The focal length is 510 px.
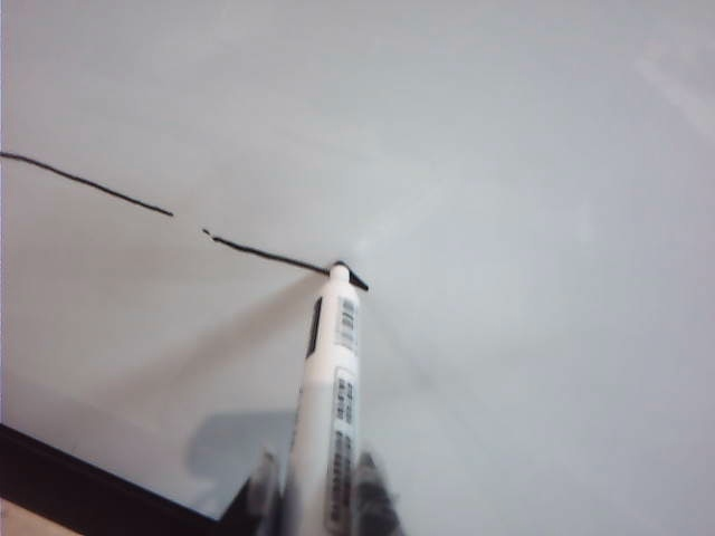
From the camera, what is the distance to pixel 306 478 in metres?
0.092

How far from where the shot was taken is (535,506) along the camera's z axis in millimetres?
210

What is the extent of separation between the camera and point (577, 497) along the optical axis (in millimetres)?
204
